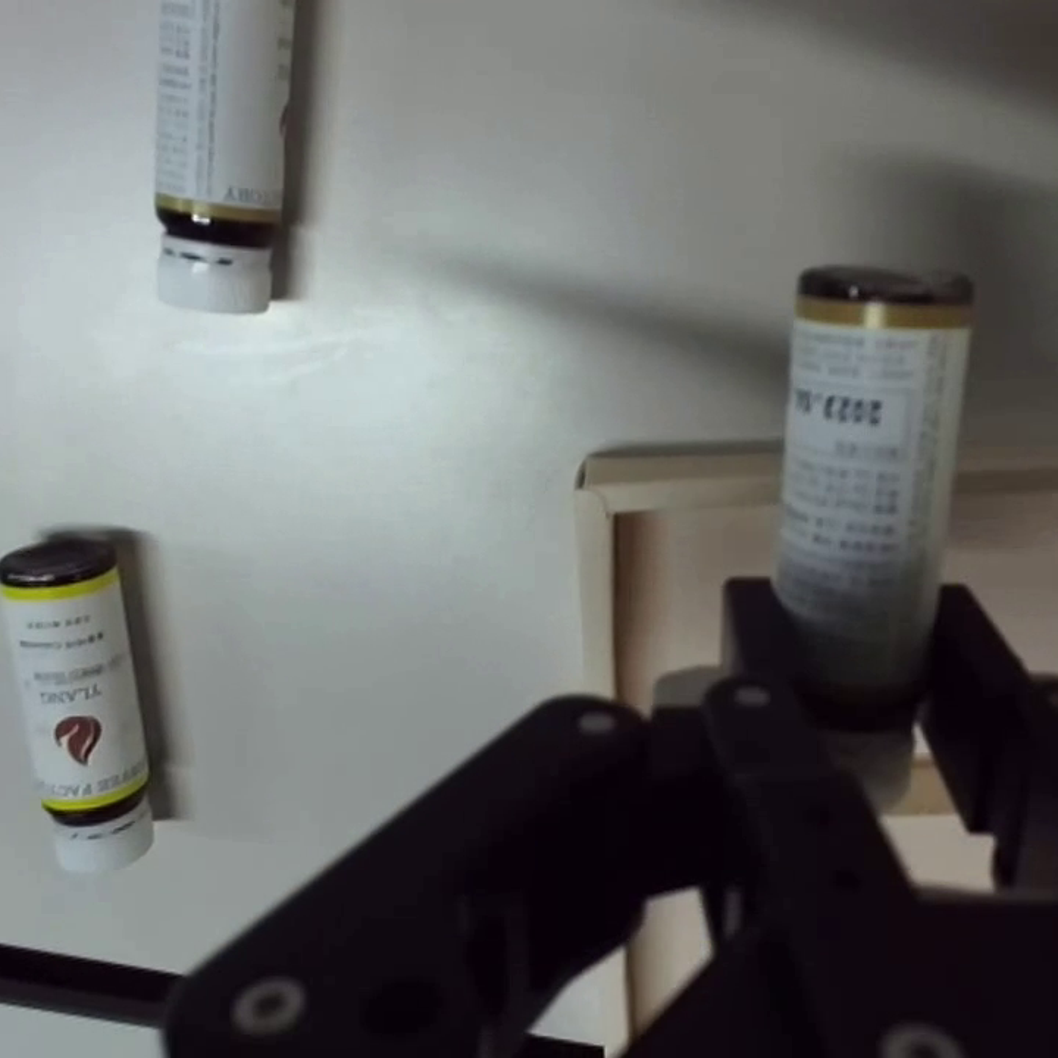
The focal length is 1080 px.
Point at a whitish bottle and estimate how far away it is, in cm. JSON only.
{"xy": [875, 441], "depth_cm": 14.5}
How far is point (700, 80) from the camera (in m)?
0.226
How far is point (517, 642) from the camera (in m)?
0.267
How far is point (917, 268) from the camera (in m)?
0.241
